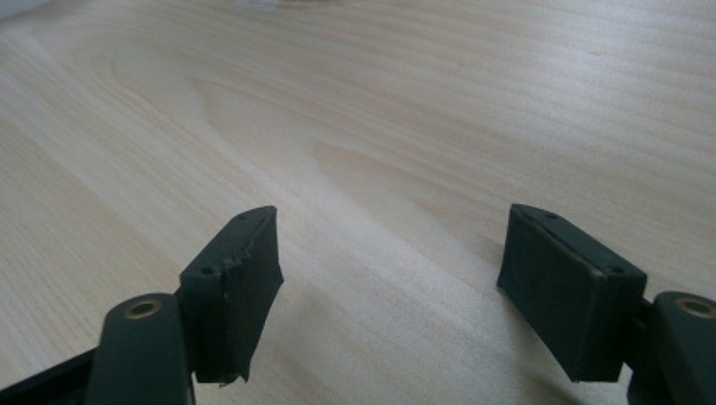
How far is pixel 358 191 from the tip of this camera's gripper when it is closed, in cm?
2.4

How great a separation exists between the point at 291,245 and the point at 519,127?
0.303 feet

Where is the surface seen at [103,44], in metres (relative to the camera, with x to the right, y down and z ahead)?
(-0.152, -0.095, 0.219)

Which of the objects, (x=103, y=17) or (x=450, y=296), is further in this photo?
(x=103, y=17)

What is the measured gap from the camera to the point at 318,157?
0.14m

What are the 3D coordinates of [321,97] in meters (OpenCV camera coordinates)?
(-0.016, -0.046, 0.161)

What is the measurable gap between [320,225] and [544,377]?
3.11 inches

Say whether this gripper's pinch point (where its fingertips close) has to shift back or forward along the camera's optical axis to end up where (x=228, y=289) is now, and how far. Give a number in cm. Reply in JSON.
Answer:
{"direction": "back", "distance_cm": 4.7}

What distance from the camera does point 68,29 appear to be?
9.31 inches

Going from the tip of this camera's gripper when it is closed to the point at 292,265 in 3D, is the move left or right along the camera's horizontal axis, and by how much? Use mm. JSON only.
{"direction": "left", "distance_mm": 30}

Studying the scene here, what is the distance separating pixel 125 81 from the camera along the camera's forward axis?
19.4 centimetres

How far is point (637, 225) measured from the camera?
108 mm

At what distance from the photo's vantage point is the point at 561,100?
0.14m

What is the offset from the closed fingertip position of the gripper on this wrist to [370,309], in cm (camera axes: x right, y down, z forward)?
(-0.5, 2.5, -0.3)

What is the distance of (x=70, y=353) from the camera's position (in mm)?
119

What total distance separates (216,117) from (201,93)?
0.02 m

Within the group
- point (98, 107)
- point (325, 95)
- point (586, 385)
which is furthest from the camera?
point (98, 107)

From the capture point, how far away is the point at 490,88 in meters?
0.15

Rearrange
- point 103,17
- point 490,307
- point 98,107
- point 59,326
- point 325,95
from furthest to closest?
point 103,17 > point 98,107 > point 325,95 > point 59,326 > point 490,307

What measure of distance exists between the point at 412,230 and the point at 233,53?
13.8 cm

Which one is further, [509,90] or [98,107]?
[98,107]

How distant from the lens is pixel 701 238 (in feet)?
0.34

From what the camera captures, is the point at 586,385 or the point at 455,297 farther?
the point at 455,297

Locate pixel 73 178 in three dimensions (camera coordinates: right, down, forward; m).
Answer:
(-0.127, -0.011, 0.162)

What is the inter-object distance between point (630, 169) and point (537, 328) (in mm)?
71

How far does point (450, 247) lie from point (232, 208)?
0.08 meters

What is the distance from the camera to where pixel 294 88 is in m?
0.17
